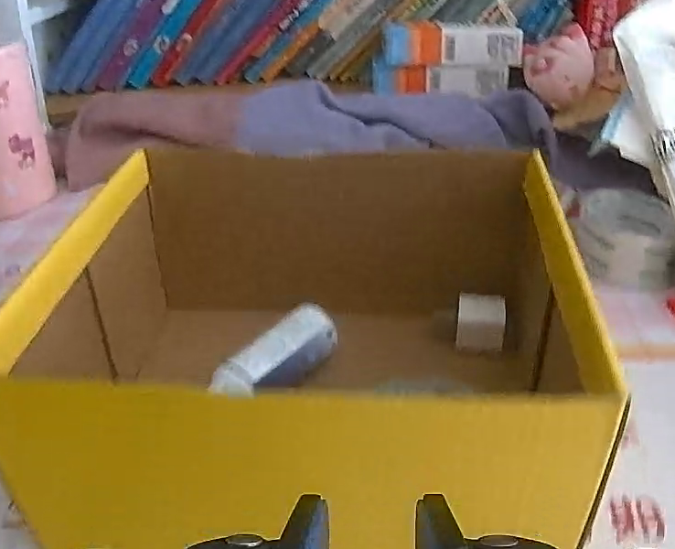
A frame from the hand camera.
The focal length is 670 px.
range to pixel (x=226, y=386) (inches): 13.6
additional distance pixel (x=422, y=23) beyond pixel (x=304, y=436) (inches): 18.8
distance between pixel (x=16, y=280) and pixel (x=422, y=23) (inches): 18.7
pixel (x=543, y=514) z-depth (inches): 9.0
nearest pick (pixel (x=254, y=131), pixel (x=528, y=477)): pixel (x=528, y=477)
